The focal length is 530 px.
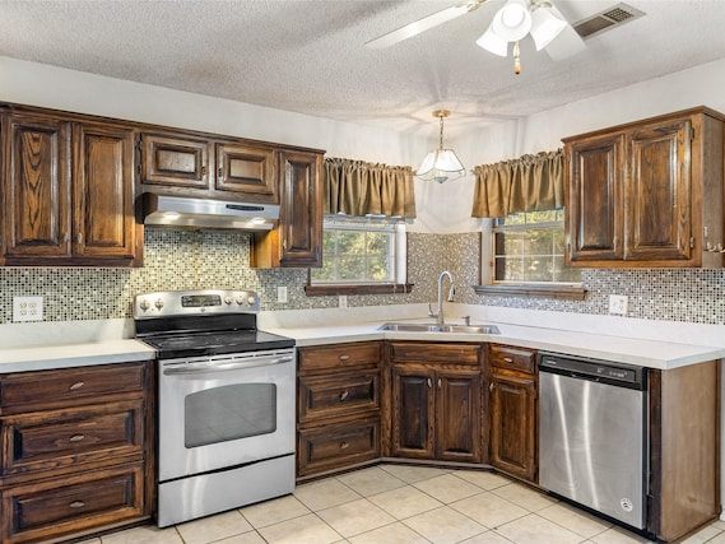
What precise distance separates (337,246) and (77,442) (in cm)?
225

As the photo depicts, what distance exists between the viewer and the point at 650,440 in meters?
2.53

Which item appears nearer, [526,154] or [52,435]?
[52,435]

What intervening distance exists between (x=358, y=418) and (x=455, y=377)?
683 mm

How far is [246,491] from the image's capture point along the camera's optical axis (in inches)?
116

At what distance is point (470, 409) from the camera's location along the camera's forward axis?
11.1ft

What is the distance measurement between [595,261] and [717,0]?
4.55ft

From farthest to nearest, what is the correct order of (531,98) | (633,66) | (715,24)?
(531,98) > (633,66) > (715,24)

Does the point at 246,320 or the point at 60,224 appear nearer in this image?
the point at 60,224

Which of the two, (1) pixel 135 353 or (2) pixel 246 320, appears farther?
(2) pixel 246 320

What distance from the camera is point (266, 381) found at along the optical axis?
9.94 ft

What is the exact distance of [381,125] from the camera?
4198mm

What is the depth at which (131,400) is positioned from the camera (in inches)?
107

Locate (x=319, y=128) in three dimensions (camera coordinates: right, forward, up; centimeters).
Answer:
(-33, 401, 109)

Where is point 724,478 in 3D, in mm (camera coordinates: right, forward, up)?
(1937, 2806, -1104)

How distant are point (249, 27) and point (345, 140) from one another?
168 centimetres

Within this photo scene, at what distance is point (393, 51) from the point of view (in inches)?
109

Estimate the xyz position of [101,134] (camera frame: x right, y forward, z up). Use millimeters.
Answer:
(-1421, 2883, 749)

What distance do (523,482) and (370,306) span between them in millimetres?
1693

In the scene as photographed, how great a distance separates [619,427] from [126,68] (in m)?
3.31

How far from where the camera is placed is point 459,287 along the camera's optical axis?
4.45m

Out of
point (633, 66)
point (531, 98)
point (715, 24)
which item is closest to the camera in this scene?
point (715, 24)

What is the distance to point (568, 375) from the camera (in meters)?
2.86
